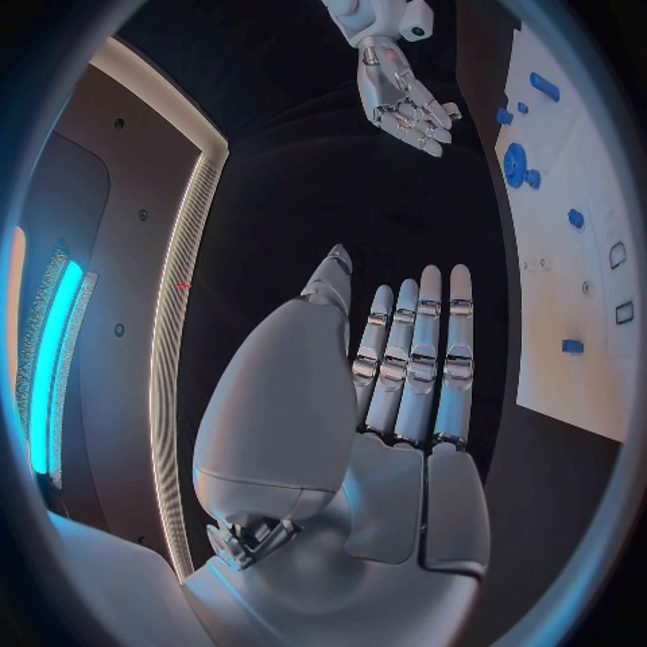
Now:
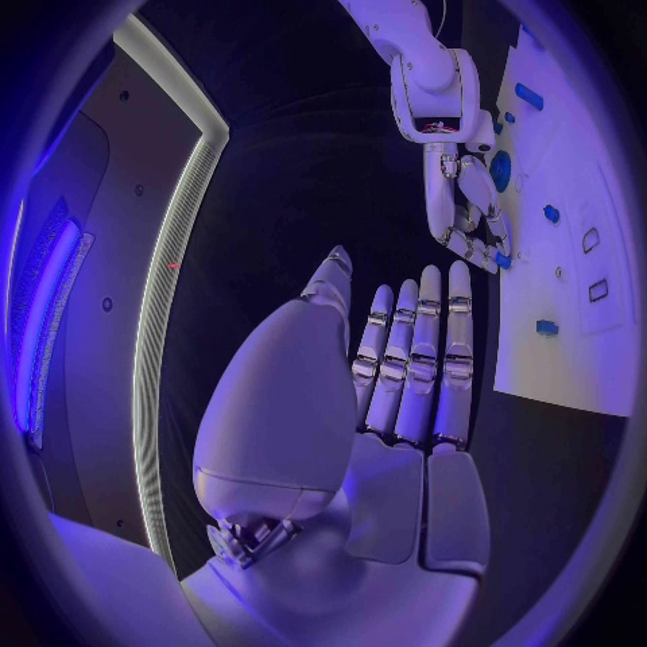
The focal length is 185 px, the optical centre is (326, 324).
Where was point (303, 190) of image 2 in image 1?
[307, 198]
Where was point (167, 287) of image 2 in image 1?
[178, 308]
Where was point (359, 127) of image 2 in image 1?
[358, 126]
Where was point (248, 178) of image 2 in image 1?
[251, 191]
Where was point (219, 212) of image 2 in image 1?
[224, 228]
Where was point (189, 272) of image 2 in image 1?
[199, 291]
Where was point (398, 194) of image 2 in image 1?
[404, 193]
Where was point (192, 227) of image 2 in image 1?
[198, 245]
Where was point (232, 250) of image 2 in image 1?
[240, 265]
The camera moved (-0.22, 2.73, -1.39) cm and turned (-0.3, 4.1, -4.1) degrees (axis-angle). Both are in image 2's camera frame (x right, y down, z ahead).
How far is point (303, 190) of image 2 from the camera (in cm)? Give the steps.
Match in image 1: (307, 198)
Lens distortion: too large to triangulate
Estimated depth ≈ 76.1 cm
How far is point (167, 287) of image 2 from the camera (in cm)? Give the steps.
Match in image 1: (178, 308)
Lens distortion: too large to triangulate
Estimated depth ≈ 99.6 cm
